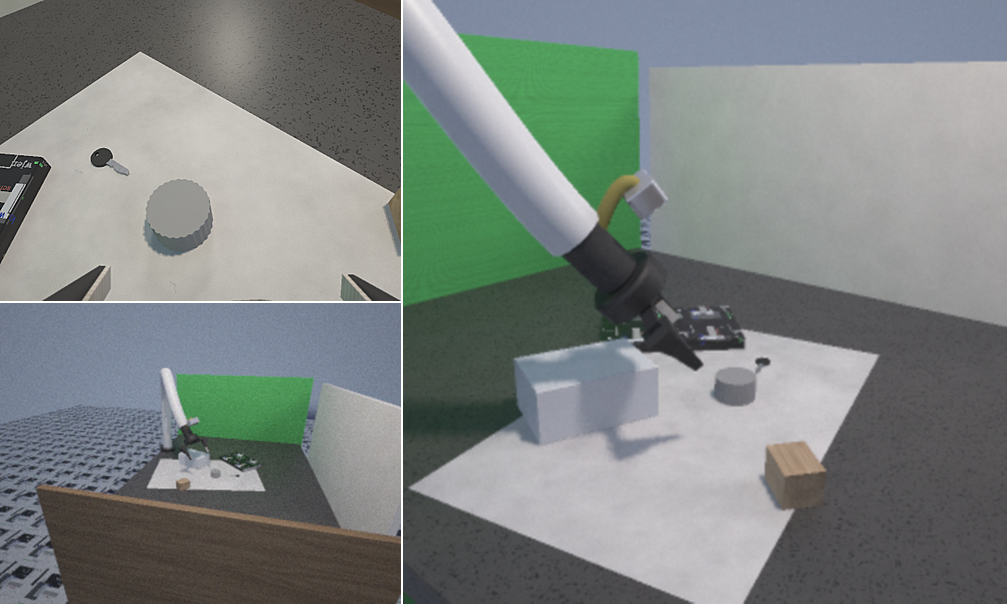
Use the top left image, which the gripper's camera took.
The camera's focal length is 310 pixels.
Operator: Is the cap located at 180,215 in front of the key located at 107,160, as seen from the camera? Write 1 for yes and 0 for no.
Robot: 1
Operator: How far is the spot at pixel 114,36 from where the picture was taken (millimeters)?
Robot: ~406 millimeters
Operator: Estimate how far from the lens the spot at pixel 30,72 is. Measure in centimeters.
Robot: ~37.8 centimeters
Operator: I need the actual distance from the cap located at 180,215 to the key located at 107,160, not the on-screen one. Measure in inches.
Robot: ~4.0 inches
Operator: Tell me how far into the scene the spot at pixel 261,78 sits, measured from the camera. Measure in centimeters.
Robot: ~32.8 centimeters
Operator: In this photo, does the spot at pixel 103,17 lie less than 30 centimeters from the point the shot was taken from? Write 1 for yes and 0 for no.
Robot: 0
